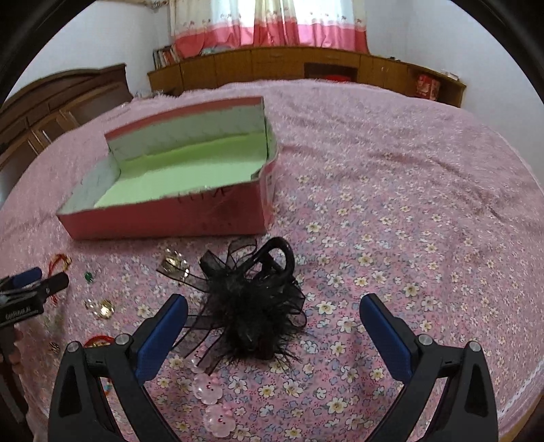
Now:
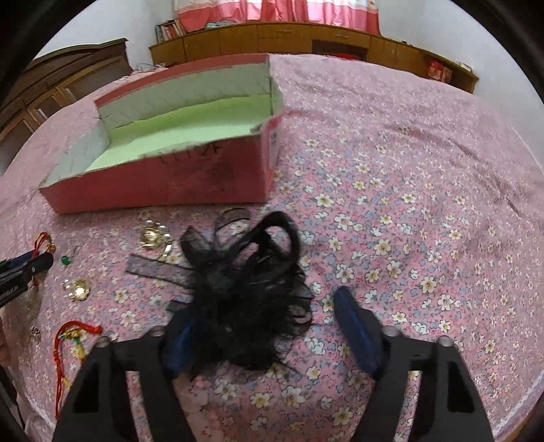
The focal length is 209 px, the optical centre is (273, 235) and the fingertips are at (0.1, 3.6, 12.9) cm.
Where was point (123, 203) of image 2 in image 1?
[142, 233]
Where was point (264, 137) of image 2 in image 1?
[262, 181]
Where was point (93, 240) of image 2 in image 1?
[114, 264]
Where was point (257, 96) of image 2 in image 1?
[255, 134]
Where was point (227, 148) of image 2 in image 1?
[232, 192]
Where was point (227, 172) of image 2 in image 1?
[233, 210]
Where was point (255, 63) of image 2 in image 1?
[251, 104]
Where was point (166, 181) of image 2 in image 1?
[182, 217]
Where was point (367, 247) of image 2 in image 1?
[352, 258]
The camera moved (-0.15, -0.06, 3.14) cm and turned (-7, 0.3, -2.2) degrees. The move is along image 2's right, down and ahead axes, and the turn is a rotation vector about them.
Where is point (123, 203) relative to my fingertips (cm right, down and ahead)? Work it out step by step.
Same point in image 1: (142, 233)
Lens distortion: too large to triangulate
Depth: about 13.7 cm
Right of the camera: about -12.2 cm
Down from the camera: about -2.7 cm
From the fingertips = (right, down, depth) - fingertips = (-12.2, -2.7, 13.7) - (0.1, 3.6, 12.9) = (-12.3, -6.3, 0.8) cm
Between the fingers? no
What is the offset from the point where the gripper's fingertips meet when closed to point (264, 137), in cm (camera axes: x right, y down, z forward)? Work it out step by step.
Same point in image 1: (262, 181)
Lens distortion: too large to triangulate
Depth: about 11.3 cm
Right of the camera: about -0.5 cm
Down from the camera: about -5.8 cm
From the fingertips = (right, down, depth) - fingertips = (-0.5, -5.8, 11.3) - (0.1, 3.6, 12.9) = (-0.6, -9.4, -1.6) cm
Between the fingers? no
